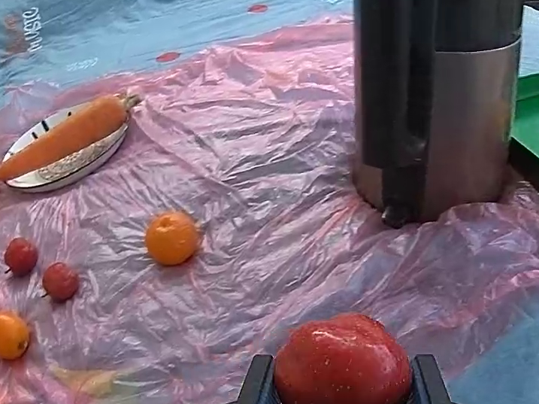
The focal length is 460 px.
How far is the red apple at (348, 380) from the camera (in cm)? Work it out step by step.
Physical size ≈ 3.2 cm
Endpoints: (280, 399), (409, 364)
Size in pixels = √((409 - 280)² + (399 - 364)²) = 134 px
Depth = focal length × physical size / size in pixels = 460 × 3.2 / 134 = 11.0 cm
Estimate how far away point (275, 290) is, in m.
0.345
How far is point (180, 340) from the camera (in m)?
0.318
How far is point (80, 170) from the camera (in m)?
0.467
